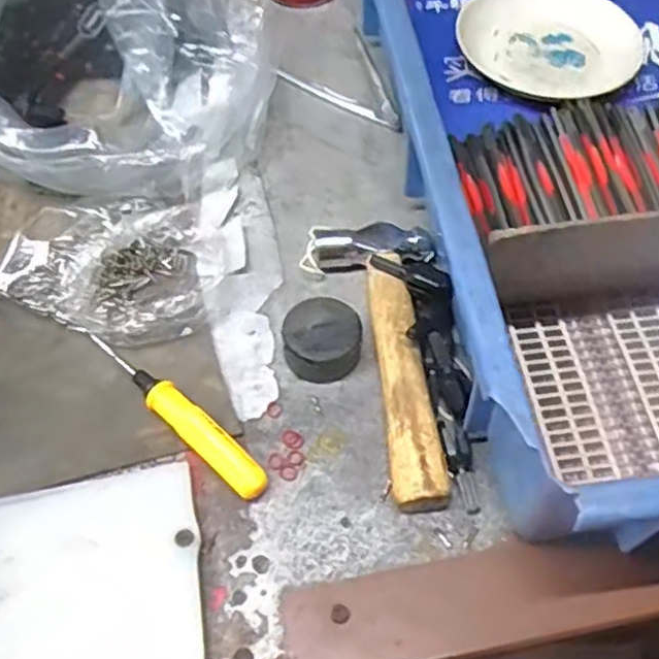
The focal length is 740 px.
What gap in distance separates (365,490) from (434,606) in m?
0.06

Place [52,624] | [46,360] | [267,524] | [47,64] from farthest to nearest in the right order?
[47,64], [46,360], [267,524], [52,624]

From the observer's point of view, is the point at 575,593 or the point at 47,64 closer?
the point at 575,593

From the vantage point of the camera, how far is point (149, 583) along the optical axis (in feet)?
0.99

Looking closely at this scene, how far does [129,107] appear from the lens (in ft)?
1.48

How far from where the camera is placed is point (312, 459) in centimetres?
34.1

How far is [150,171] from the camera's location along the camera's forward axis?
41.5cm

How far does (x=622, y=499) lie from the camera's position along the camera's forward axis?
24.8 cm

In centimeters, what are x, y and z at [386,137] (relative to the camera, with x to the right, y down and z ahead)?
(3.5, -11.9, 46.3)

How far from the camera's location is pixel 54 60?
1.543 ft

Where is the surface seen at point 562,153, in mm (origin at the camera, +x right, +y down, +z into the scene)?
(130, -98, 412)

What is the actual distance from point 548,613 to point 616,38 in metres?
0.39

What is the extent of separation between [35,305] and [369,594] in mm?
222

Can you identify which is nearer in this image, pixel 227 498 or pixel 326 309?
pixel 227 498

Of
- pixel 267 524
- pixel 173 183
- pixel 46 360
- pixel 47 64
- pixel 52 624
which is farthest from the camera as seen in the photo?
pixel 47 64

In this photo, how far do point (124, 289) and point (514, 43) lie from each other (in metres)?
0.31

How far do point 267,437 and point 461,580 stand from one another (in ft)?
0.35

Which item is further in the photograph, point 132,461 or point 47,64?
point 47,64

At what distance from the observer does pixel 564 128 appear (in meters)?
0.42

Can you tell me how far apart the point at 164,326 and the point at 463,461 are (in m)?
0.16

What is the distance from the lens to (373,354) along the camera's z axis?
36.5cm

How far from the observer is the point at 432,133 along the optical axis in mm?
344

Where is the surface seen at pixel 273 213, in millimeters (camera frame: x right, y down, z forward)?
(-32, -66, 426)
